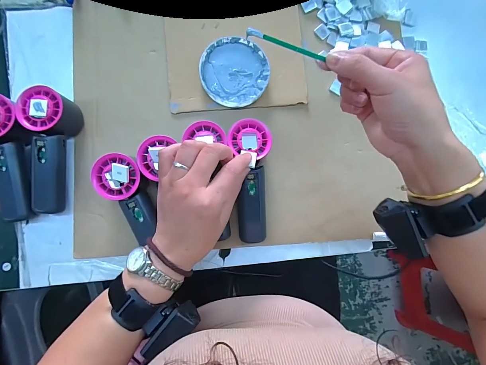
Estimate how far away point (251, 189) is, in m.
0.333
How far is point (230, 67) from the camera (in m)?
0.384
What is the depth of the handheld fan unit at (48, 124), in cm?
34.7
